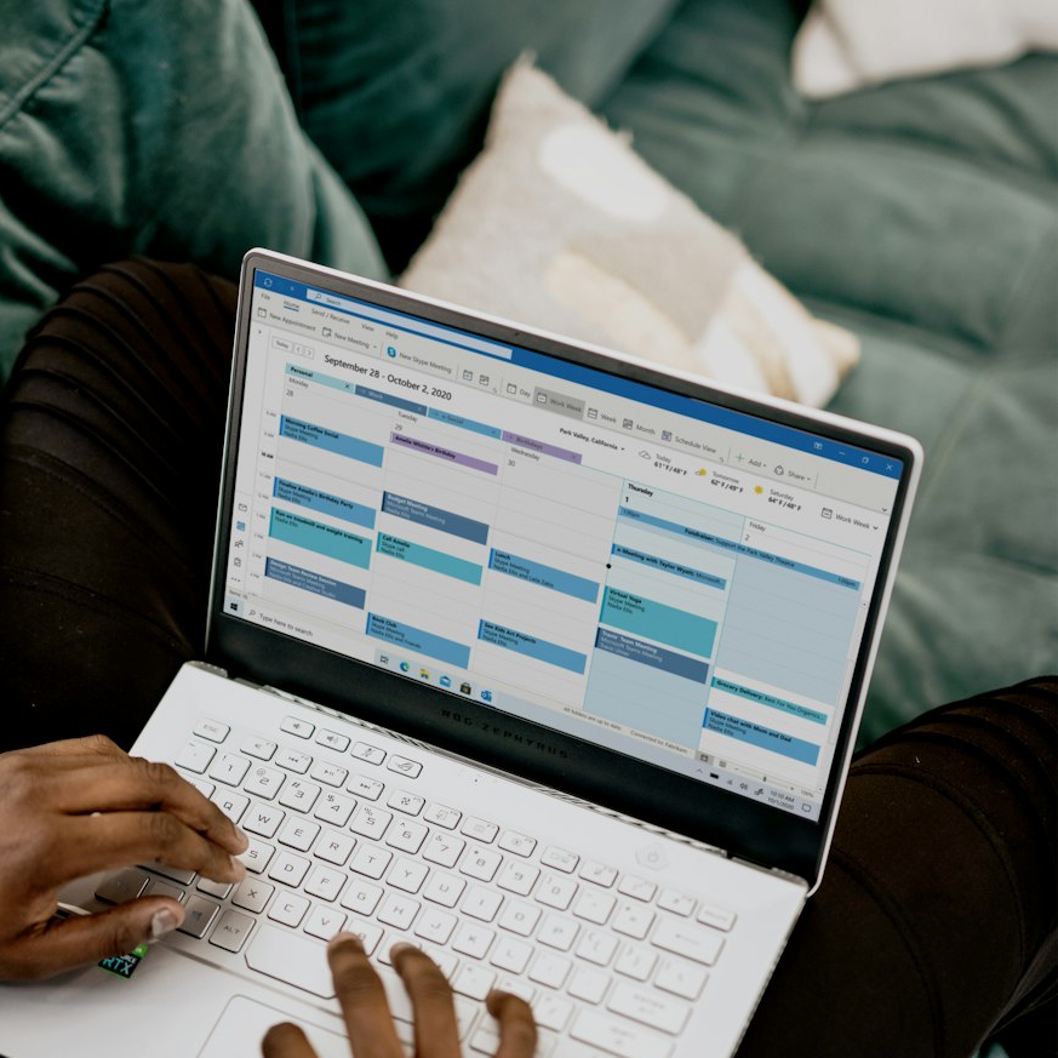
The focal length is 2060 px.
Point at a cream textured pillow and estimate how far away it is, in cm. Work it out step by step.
Pixel: (617, 256)
Endpoints: (464, 172), (839, 379)
Span in pixels = sqrt((839 - 464)^2 + (379 - 172)^2) = 428 px
Actual span: about 27.5 cm
Distance from the camera = focal length * actual span / span in pixels = 2060 * 27.5 / 428 = 132.4 cm
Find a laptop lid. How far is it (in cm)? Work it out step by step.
Pixel: (552, 555)
Endpoints: (230, 413), (862, 692)
Span in pixels = sqrt((862 - 230)^2 + (692 - 413)^2) = 691 px
Actual span: about 31.2 cm
Distance from the camera = focal length * actual span / span in pixels = 2060 * 31.2 / 691 = 93.0 cm
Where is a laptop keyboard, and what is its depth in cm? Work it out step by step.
Pixel: (439, 907)
Endpoints: (177, 765), (695, 1016)
Span in pixels = sqrt((695 - 177)^2 + (1016 - 765)^2) = 576 px
Actual span: about 26.3 cm
Distance from the camera = focal length * actual span / span in pixels = 2060 * 26.3 / 576 = 94.1 cm
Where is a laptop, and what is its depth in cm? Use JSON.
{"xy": [493, 730], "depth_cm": 98.0}
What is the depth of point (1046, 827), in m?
0.983
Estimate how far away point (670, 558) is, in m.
0.905
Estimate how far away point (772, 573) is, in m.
0.888
